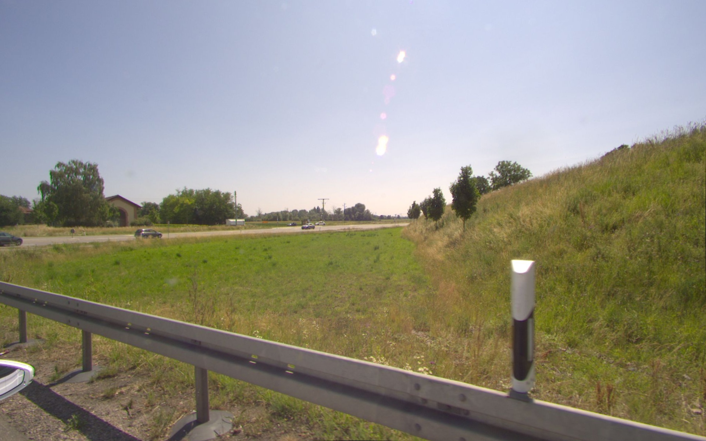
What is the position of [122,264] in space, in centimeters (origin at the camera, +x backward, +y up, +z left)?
(-2929, -294, 1871)

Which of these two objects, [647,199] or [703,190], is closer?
[703,190]

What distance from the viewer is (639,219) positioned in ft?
40.8

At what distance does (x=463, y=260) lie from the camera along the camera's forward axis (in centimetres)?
1926

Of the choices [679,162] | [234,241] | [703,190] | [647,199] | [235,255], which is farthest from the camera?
[234,241]

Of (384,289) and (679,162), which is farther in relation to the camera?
(384,289)

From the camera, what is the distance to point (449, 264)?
19589 millimetres

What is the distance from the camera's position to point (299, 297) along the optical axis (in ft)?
56.4

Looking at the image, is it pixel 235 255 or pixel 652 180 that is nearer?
pixel 652 180

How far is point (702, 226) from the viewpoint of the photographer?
964cm

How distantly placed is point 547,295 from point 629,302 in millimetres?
2286

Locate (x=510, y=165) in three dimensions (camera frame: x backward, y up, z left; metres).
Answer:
(-67.35, 11.01, -29.38)

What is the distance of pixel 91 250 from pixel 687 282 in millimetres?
45034

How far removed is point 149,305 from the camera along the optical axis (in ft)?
49.3

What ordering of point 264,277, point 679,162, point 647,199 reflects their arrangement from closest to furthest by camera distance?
point 647,199
point 679,162
point 264,277

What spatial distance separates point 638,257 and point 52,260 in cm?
3735

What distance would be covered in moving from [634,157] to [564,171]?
7227 millimetres

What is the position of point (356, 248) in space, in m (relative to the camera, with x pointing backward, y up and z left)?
(-42.84, -2.38, -0.40)

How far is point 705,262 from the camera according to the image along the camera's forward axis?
869cm

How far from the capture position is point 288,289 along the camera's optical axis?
18.7 m

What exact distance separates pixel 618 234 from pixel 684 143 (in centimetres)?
639

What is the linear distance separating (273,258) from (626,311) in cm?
2760

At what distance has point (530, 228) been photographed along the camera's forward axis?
16.9 meters
